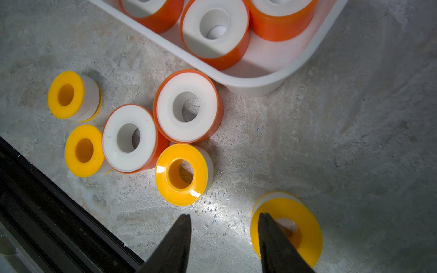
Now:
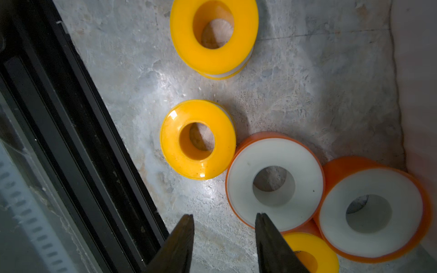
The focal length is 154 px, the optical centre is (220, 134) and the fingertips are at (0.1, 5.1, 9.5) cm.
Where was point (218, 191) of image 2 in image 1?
[129, 177]
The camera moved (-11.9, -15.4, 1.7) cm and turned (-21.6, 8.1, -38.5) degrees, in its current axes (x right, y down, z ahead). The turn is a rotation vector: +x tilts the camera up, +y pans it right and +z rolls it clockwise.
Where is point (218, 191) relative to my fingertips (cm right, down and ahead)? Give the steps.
Same point in image 1: (129, 177)
Lens distortion: small
Without the rotation = (129, 177) rotated by (21.6, -8.1, 38.5) degrees = (105, 40)
Parallax in y = 40 - 191 = -151 px
Pixels from centre = 40 - 134 = -94 px
Depth = (focal length * move down - pixels from centre * move ahead) / parallax = (154 * (-15.4) - (-94) * 1.7) / (-151) = (-2371.6 - (-159.8)) / (-151) = -2211.8 / (-151) = 14.6 cm
Right of the camera ≈ -0.3 cm
Down from the camera ≈ 5.0 cm
From the fingertips = (right, down, depth) - fingertips = (-0.3, 5.0, 14.6) - (0.1, 5.1, 9.5) = (-0.4, -0.1, 5.1) cm
Between the fingers? no
